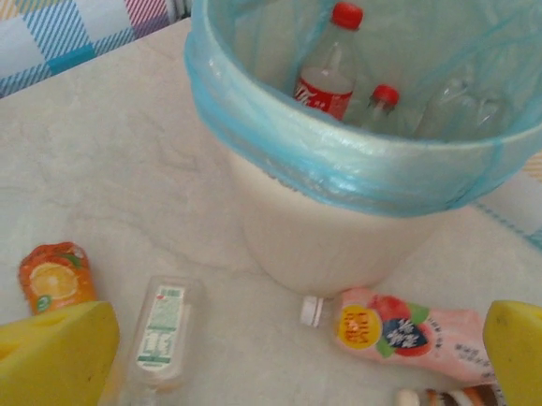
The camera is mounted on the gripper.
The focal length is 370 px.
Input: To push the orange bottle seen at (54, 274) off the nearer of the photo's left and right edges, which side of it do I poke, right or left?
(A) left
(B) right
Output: (B)
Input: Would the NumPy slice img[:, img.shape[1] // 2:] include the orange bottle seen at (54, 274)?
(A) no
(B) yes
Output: (A)
